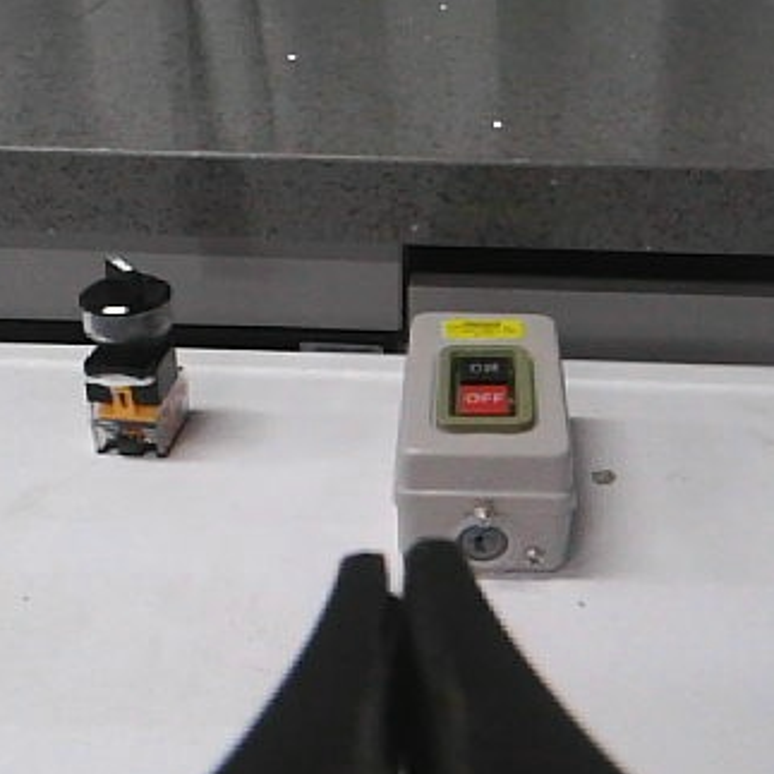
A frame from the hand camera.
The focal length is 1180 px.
Question: What's the minimum gripper opening that fits around the grey box in cm?
Answer: 5.6

